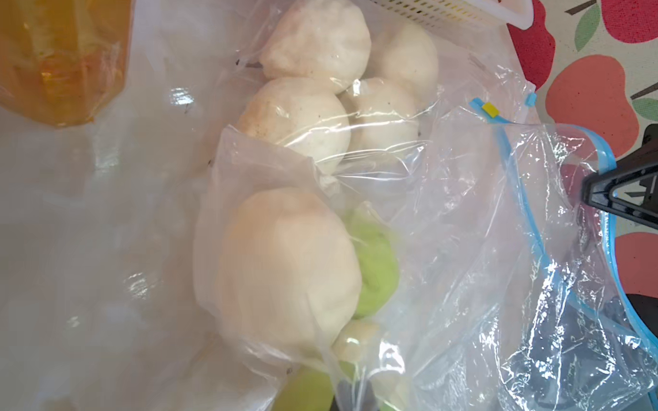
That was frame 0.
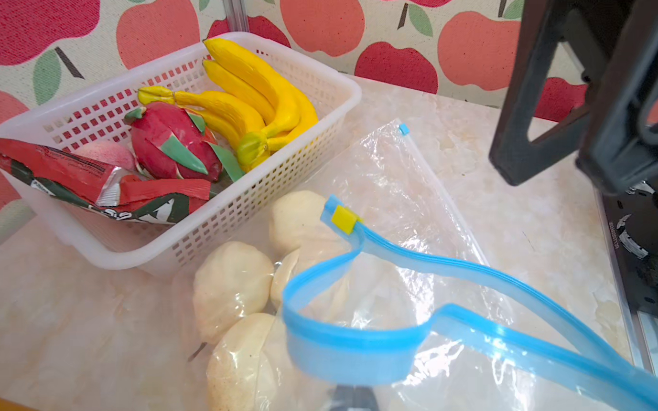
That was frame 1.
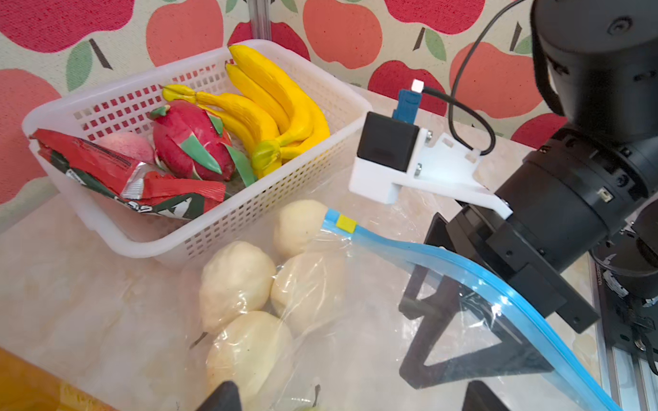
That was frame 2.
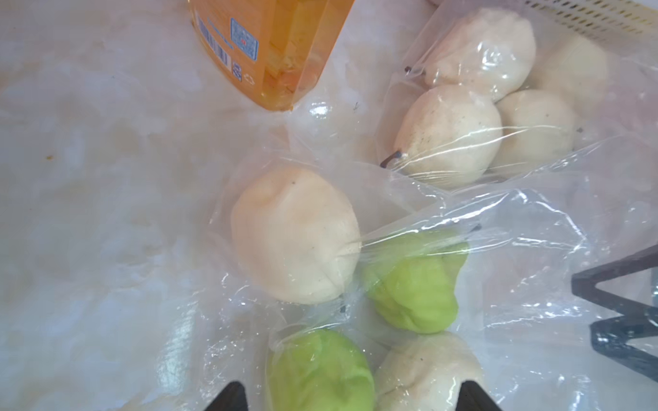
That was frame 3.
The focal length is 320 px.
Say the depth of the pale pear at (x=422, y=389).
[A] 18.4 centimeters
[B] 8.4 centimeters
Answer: A
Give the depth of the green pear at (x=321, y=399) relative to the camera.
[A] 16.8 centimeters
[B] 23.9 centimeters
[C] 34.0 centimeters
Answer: A
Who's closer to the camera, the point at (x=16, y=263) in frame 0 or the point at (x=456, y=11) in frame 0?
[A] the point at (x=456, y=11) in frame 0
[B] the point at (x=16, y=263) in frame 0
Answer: B
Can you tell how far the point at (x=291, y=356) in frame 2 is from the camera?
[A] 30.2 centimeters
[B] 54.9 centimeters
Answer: A
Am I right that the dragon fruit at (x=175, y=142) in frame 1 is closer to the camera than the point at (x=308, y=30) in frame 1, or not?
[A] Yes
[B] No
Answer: A
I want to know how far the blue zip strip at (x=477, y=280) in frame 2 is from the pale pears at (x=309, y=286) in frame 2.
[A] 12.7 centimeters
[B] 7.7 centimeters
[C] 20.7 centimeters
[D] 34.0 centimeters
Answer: C
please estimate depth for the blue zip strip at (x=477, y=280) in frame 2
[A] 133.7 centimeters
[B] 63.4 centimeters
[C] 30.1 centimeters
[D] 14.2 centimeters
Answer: D
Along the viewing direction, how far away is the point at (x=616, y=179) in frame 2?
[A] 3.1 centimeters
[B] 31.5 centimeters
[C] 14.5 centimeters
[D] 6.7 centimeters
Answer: C
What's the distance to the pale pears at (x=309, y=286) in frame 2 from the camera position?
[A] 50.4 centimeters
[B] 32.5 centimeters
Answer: B
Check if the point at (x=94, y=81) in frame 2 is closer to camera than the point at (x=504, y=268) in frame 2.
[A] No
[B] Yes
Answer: A
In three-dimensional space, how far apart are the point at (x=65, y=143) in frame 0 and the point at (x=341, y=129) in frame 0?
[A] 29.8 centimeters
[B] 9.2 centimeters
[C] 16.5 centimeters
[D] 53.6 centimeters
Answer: C
